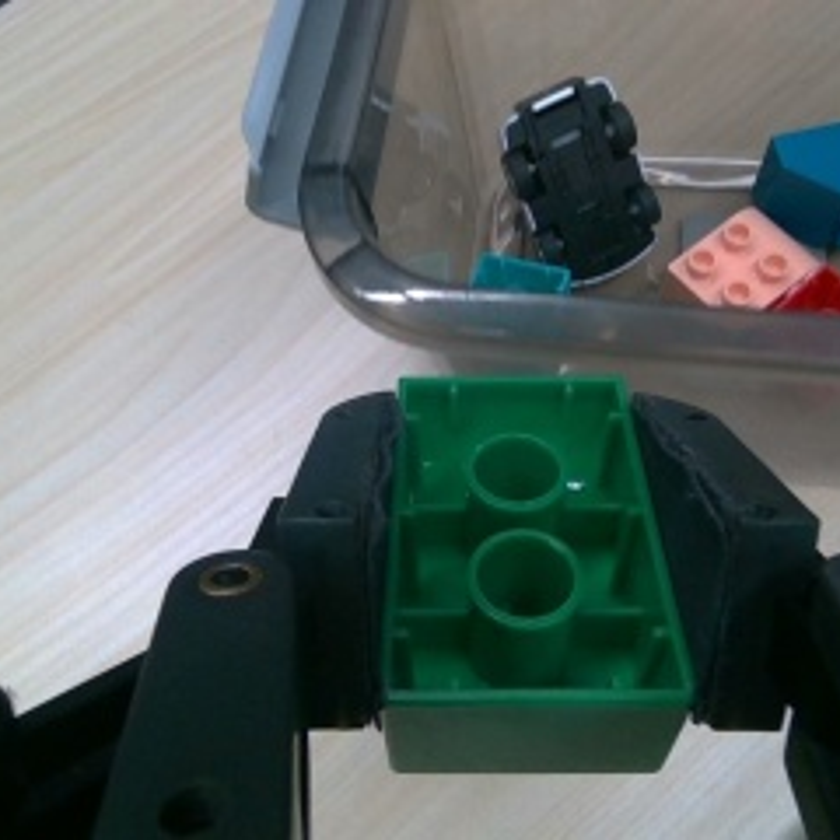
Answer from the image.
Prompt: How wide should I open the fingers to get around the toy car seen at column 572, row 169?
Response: 3.9 centimetres.

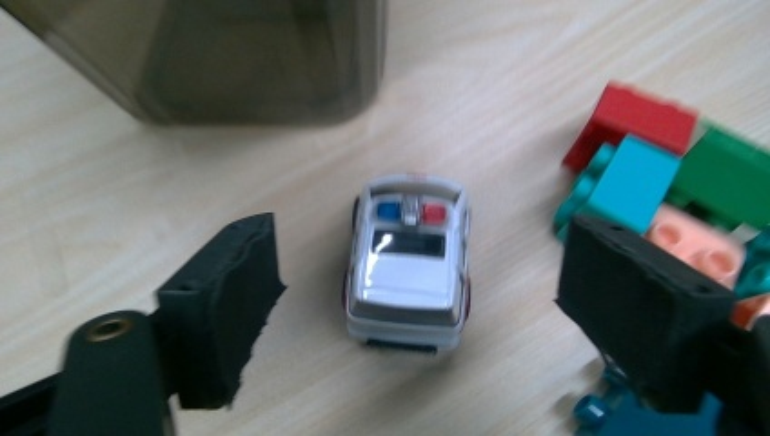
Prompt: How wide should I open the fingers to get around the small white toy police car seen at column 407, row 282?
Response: 3.2 centimetres.

